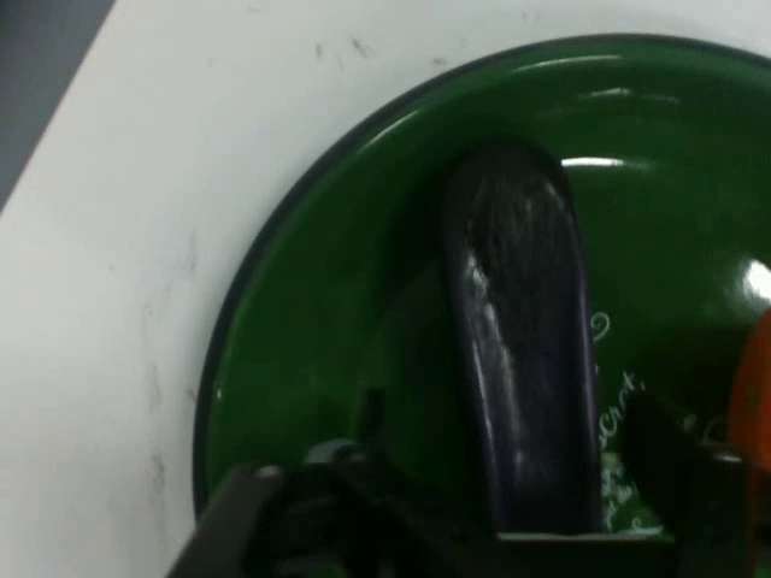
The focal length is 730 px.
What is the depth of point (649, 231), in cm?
21.9
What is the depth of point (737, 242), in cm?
21.6
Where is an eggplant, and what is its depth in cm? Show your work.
Position in the image: (521, 325)
Edge pixels: (461, 348), (590, 331)
Apparent size = √((590 - 461)² + (348 - 331)²) = 130 px
Real size ≈ 3.4 cm
Distance = focal length · real size / apparent size = 730 · 3.4 / 130 = 19.1 cm
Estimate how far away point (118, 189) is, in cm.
23.8
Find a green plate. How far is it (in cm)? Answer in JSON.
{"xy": [302, 312], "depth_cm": 21.8}
